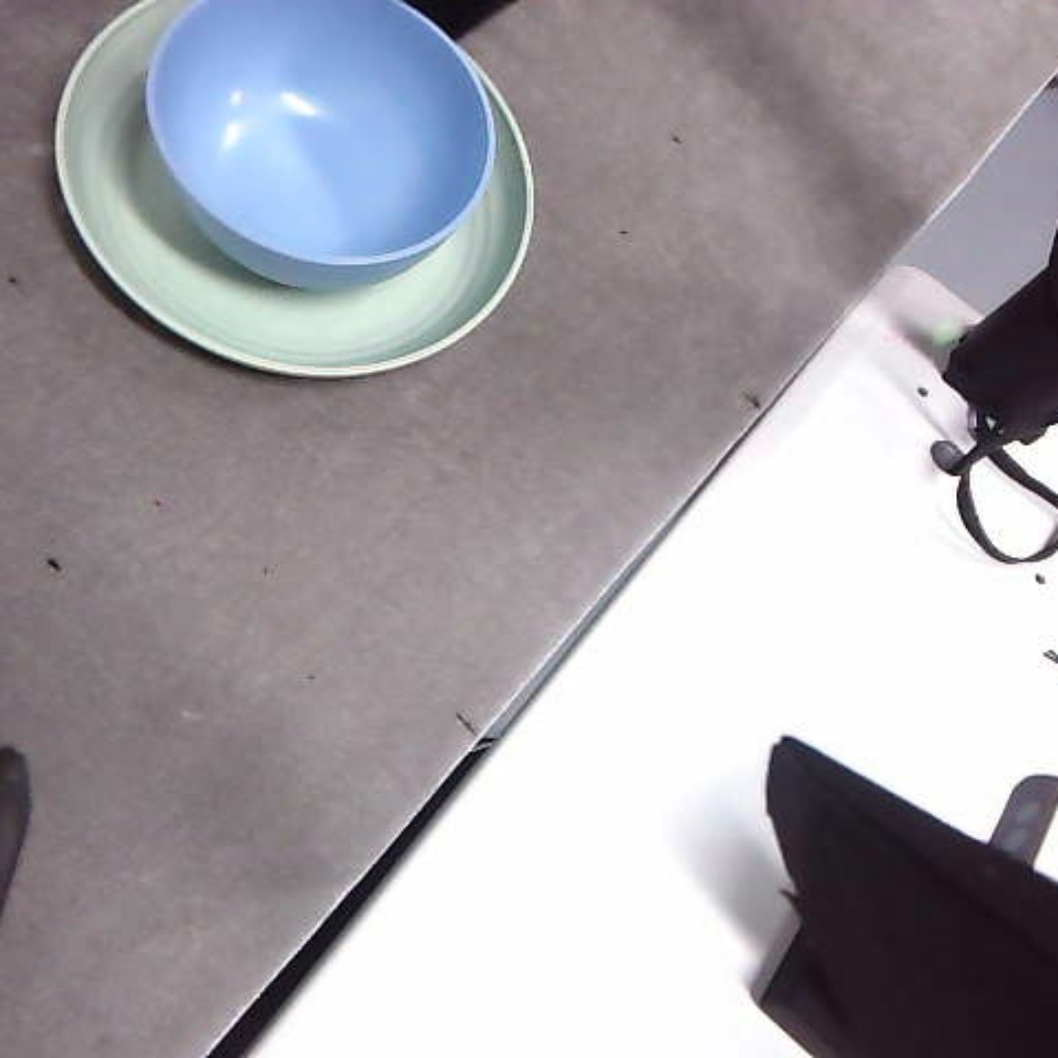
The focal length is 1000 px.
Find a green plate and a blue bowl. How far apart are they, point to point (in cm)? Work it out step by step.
Green plate: pixel (265, 325), depth ≈ 41.0 cm
Blue bowl: pixel (325, 126), depth ≈ 45.8 cm
Gap across the image ≈ 10.2 cm
Depth gap = 45.8 − 41.0 = 4.8 cm
Total distance = √(gap across the image² + depth gap²) = √(10.2² + 4.8²) = 11.3 cm
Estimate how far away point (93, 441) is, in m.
0.375
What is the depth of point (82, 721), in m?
0.335
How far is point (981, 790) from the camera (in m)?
0.415
